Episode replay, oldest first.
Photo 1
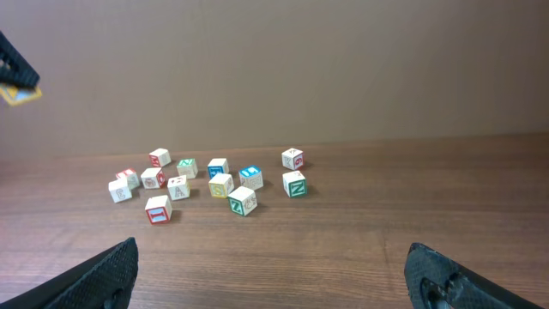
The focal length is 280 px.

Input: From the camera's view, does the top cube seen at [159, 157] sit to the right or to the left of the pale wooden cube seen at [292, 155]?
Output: Left
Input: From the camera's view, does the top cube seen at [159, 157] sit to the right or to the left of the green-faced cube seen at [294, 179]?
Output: Left
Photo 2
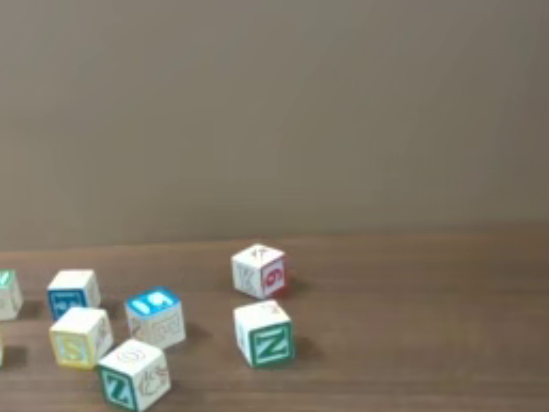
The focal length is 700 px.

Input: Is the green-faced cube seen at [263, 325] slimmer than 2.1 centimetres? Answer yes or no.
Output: No
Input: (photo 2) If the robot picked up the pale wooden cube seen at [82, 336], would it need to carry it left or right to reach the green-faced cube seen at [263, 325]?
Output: Right
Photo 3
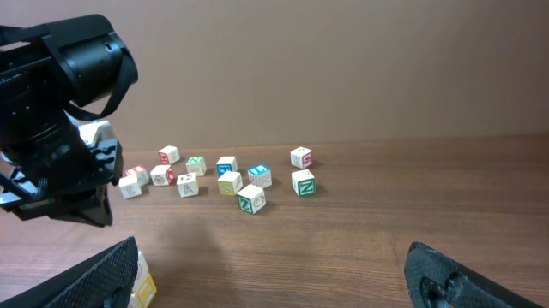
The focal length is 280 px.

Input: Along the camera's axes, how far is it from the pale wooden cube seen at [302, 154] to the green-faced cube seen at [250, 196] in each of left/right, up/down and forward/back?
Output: 8.8 centimetres to the left, then 6.2 centimetres down, then 10.7 centimetres back
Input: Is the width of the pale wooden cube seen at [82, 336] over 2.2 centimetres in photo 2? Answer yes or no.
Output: Yes
